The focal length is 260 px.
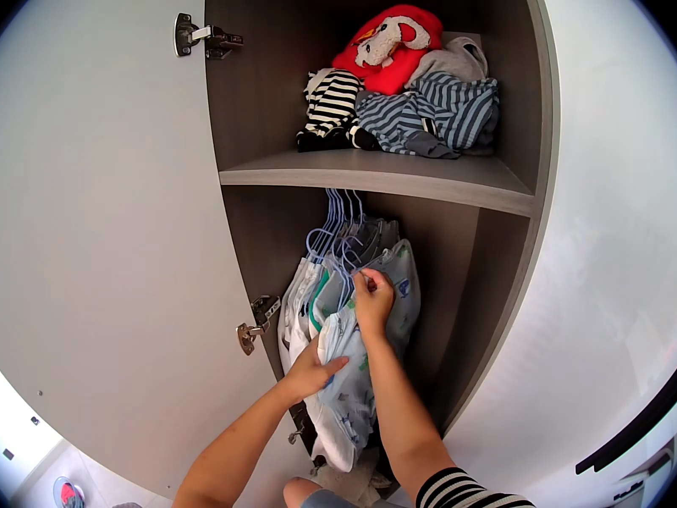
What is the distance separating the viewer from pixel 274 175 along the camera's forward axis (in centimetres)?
24.9

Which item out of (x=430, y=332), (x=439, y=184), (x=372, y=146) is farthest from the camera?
(x=430, y=332)

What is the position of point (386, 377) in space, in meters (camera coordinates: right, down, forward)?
(0.076, 0.193, 0.371)

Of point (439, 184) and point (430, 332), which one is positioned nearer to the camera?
point (439, 184)

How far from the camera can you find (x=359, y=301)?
1.480 ft

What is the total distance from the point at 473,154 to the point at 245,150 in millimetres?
342

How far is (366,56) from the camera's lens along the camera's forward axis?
358 millimetres

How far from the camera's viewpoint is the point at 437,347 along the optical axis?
921mm

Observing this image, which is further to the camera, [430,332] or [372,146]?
[430,332]

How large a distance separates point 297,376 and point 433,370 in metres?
0.82

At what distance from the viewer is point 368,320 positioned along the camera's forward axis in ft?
1.41

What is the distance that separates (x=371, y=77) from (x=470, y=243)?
0.55 m

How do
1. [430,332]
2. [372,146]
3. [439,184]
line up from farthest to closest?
[430,332], [372,146], [439,184]

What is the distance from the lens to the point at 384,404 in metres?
0.36

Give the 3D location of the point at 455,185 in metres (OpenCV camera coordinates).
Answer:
(0.088, -0.051, 0.177)

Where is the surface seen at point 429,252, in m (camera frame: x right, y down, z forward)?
(0.276, -0.007, 0.760)

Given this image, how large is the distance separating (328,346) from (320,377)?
0.06 metres

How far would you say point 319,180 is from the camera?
0.750ft

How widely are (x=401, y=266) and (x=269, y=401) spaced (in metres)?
0.38

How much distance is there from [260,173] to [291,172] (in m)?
0.04

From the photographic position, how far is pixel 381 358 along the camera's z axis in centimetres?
38.8

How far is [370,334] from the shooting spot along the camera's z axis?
41.8cm
